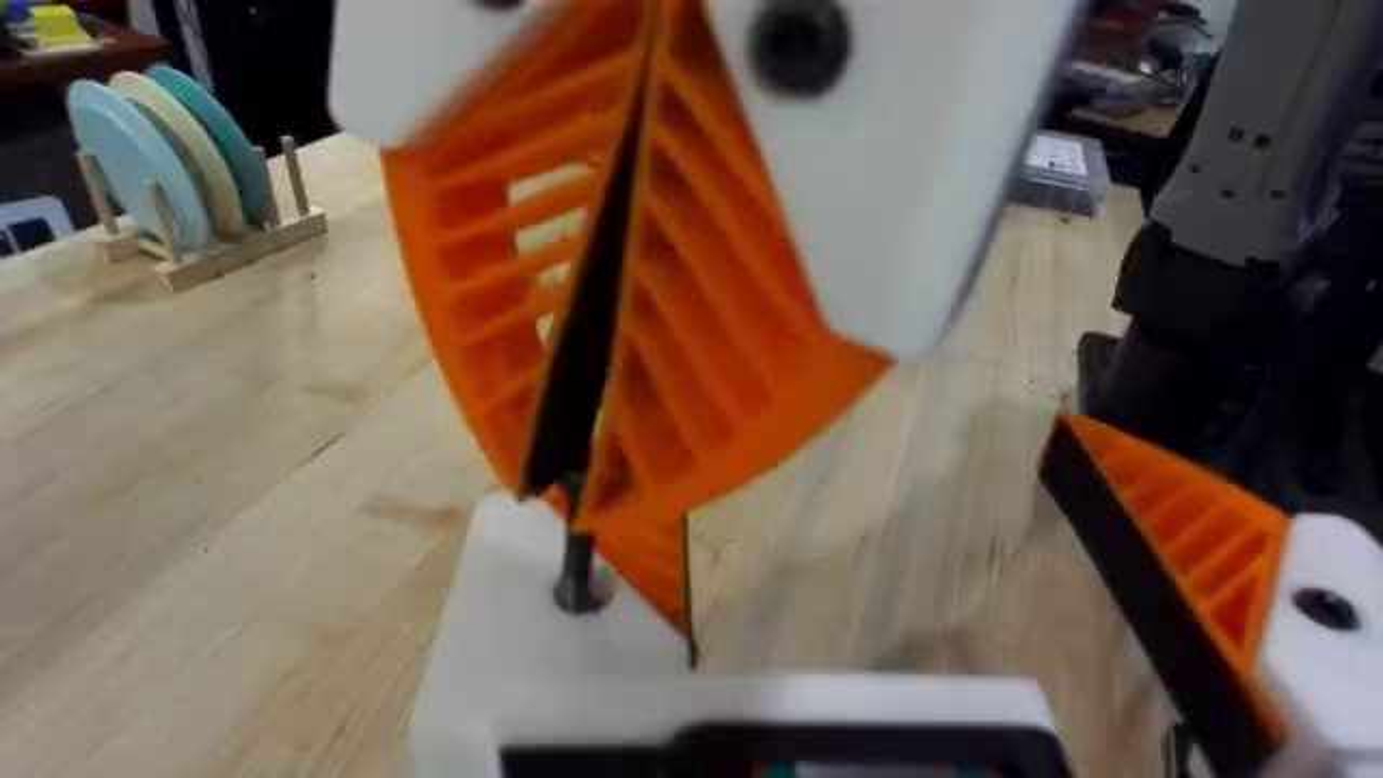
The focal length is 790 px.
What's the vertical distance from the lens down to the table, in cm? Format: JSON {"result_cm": 28.2}
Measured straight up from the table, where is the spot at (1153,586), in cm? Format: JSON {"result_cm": 16.9}
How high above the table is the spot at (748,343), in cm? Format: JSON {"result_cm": 23.7}
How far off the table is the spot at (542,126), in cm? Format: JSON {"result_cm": 25.0}
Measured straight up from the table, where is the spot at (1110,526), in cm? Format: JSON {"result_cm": 16.6}
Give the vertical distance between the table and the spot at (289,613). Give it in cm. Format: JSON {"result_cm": 0.0}
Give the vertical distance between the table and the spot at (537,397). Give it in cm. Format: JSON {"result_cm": 21.7}
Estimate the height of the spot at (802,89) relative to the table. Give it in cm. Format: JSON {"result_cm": 26.4}
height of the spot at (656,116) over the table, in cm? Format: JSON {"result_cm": 25.6}
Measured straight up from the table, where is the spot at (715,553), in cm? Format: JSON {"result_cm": 0.0}
